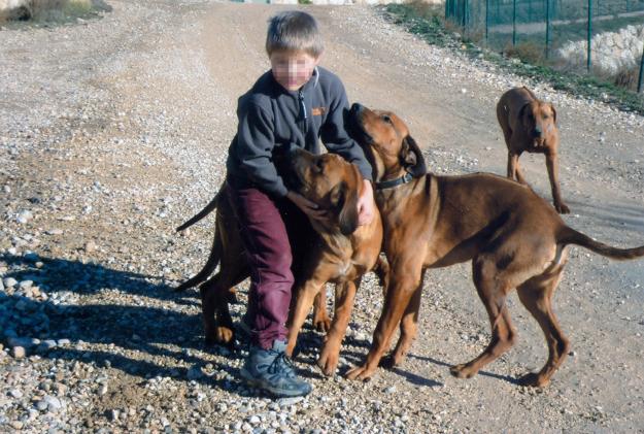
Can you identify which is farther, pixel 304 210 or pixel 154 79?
pixel 154 79

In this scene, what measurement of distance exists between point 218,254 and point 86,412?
138cm

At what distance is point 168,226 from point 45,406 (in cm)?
289

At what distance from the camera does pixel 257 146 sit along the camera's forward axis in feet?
13.0

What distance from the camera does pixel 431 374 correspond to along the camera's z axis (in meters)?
4.58

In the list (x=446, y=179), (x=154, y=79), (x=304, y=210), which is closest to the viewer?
(x=304, y=210)

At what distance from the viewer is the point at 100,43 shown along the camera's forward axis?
18328 mm

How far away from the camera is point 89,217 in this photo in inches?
256

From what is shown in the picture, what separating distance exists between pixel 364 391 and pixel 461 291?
1.81 m

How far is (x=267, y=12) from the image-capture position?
83.0 ft

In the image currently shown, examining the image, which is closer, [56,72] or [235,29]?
[56,72]

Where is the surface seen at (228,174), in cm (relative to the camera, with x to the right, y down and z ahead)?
(-52, -24, 427)

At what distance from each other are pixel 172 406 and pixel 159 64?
41.2 feet

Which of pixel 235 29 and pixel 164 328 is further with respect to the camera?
pixel 235 29

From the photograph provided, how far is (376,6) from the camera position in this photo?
88.4 feet

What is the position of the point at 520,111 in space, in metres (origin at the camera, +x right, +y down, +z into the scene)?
(2.23, -1.18, 8.57)

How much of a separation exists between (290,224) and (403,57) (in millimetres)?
13801

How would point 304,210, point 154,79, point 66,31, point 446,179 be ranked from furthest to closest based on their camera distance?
point 66,31 → point 154,79 → point 446,179 → point 304,210

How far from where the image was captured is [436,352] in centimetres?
487

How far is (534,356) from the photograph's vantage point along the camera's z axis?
486 cm

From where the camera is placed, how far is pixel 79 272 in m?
5.45

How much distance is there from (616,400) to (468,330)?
1133 millimetres

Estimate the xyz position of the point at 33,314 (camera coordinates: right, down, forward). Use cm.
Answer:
(-182, 62, 483)
